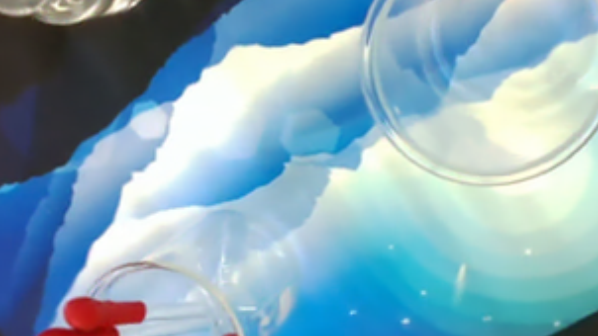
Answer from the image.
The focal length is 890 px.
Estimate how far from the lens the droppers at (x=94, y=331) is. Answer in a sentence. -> I'd say 0.352 metres.
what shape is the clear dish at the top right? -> it's round.
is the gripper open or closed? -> can't tell, gripper isn't visible
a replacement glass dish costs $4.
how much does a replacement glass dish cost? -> a replacement glass dish costs $4.
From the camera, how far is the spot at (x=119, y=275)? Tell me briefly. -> Somewhere near 0.454 metres.
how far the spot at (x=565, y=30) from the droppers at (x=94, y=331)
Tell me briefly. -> Straight line: 0.223 metres.
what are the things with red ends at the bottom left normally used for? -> they look like droppers, which are used to suck up and drip small amounts of liquid.
